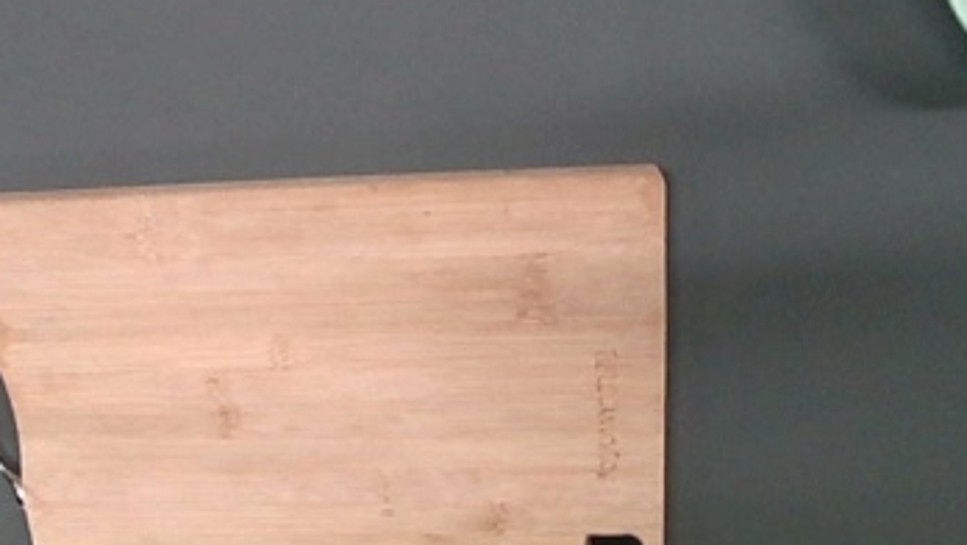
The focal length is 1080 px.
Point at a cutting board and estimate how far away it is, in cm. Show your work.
Position in the image: (318, 399)
Edges: (14, 417), (661, 391)
Apparent span = sqrt((661 - 14)^2 + (417 - 391)^2) = 648 px
Real span ≈ 32.4 cm
Depth = focal length * real span / apparent span = 1080 * 32.4 / 648 = 54.0 cm
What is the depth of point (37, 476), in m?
0.567
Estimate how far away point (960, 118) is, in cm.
45.8
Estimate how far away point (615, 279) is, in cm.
48.7
